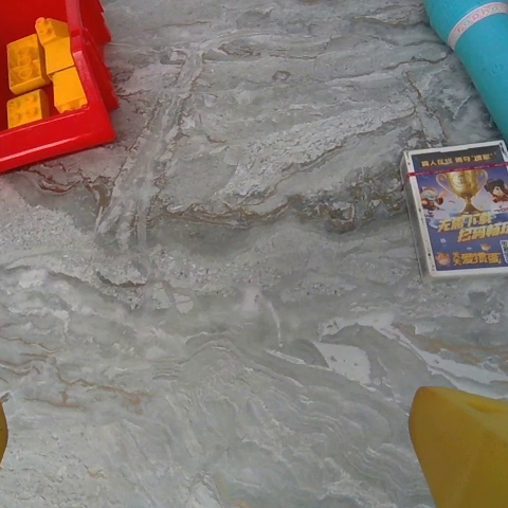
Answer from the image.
Question: What is the depth gap between the gripper fingertips and the tray @ <21, 148>, along the approach direction only, in mm? Just the number.
Answer: 264

Question: How far past the fingertips, in the pointing direction, is the small card box @ <469, 207>, in mm? Just the number.
Answer: 168

Question: For the tray @ <21, 148>, give the up-or-down offset from the gripper's boresight in the wrist image. I need it in mm. Just the number. Count down as positive.
Answer: -9

Question: Tell me whether the tray @ <21, 148> is left or right of the end effector.
Answer: left

Question: The small card box @ <469, 207> is to the right of the end effector, true?
Answer: yep

